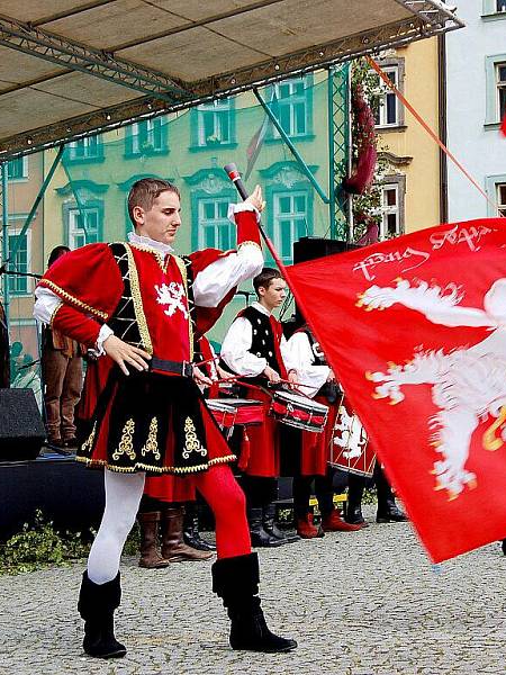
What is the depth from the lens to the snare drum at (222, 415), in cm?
857.8
